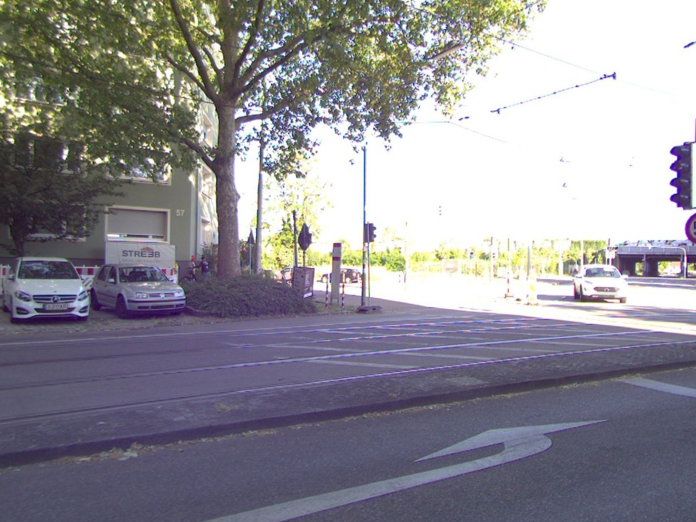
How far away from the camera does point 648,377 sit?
744 cm

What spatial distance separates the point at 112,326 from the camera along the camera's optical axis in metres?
12.0

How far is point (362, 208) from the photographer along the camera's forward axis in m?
20.3

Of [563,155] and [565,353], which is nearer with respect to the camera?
[565,353]

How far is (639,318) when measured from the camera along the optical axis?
1570 cm

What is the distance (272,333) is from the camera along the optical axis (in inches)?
418

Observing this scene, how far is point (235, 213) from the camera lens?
723 inches

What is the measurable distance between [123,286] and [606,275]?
20694 mm

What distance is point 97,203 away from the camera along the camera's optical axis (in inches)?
1001

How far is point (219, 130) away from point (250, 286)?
5.62 metres

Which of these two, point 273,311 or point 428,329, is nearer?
point 428,329

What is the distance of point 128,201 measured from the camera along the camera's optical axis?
86.4 feet

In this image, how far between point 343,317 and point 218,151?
26.1ft

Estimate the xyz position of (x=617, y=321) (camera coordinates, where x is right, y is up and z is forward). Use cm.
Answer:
(687, -149, 1459)

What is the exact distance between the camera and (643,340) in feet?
35.6

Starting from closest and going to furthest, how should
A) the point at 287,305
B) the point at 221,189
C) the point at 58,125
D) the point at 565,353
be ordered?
the point at 565,353, the point at 287,305, the point at 221,189, the point at 58,125

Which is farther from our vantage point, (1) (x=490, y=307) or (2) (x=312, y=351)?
(1) (x=490, y=307)

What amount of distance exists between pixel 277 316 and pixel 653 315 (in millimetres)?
10890

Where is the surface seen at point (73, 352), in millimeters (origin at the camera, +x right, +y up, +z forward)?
(-4086, -1303, 7995)

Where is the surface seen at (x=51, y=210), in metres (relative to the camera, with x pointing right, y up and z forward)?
(-11.47, 1.86, 20.78)

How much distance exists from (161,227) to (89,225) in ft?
11.8

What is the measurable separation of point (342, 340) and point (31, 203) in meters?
16.0

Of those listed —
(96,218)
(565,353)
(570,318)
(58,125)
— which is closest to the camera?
(565,353)
